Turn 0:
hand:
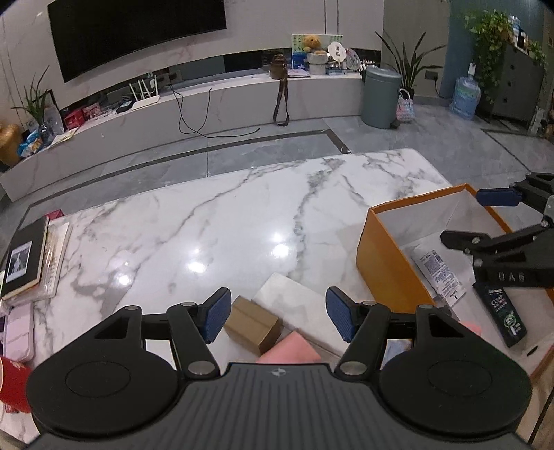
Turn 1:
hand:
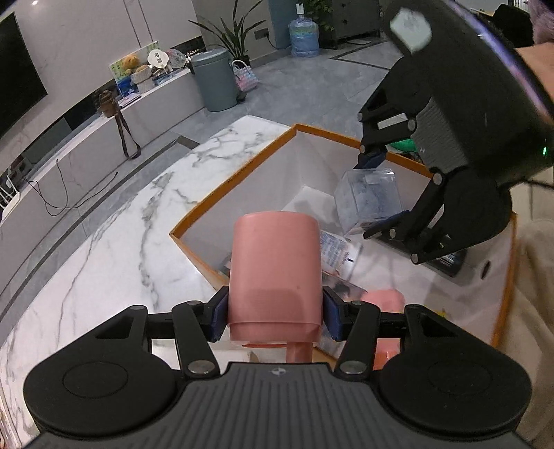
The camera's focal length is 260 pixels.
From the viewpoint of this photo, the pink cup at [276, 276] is one hundred twenty-three millimetres away.
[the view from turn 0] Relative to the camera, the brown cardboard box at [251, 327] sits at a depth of two hundred seventy-seven millimetres.
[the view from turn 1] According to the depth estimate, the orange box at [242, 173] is two hundred eighty-one millimetres from the camera.
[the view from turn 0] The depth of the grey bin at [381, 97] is one thousand four hundred twenty-three millimetres.
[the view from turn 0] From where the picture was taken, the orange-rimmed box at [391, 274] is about two hundred ninety-one millimetres away.
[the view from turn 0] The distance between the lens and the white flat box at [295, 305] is three hundred twenty-four millimetres.
